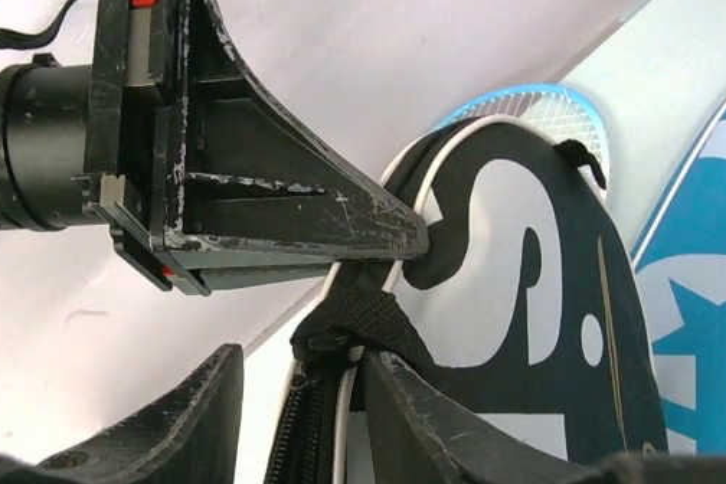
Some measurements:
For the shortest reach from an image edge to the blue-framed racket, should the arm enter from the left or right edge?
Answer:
right
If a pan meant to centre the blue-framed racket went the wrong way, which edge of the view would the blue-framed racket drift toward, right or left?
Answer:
right
